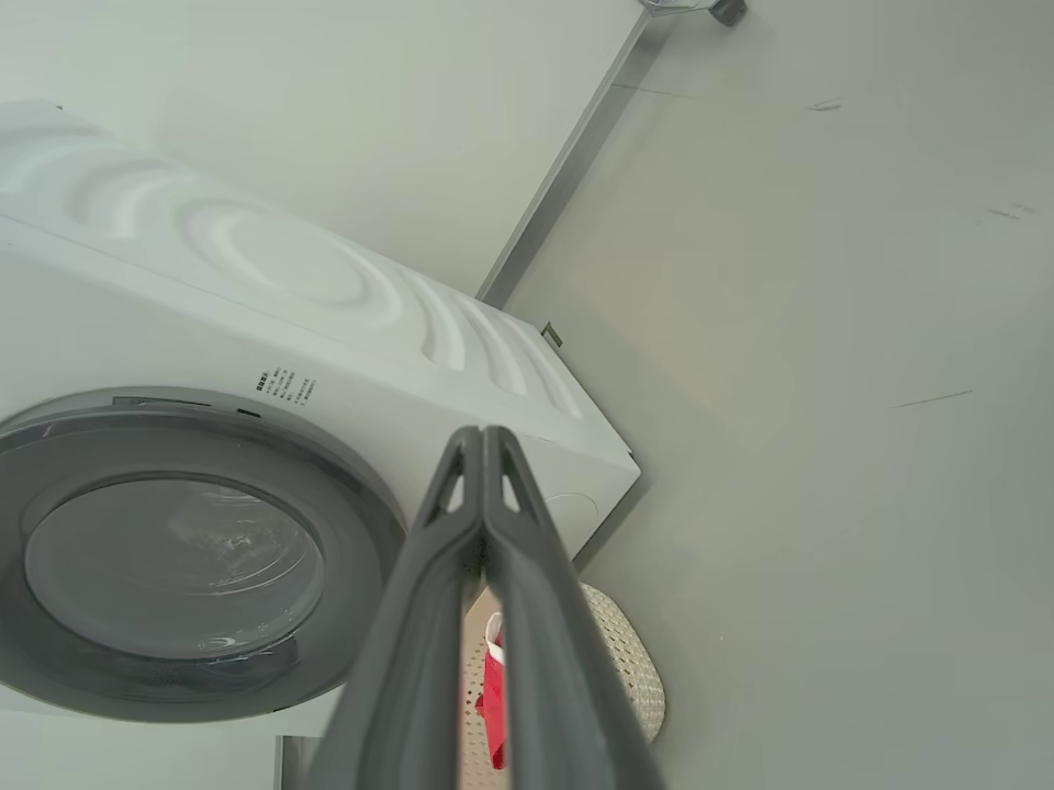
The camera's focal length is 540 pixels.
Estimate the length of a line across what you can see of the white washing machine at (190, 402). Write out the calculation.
Actual span ≈ 70.6 cm
Endpoints: (162, 721), (210, 180)
Span in the image = √((210 − 162)² + (721 − 180)²) = 543 px
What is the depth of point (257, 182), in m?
0.986
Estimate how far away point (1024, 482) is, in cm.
35.2
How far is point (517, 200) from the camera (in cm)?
105.6
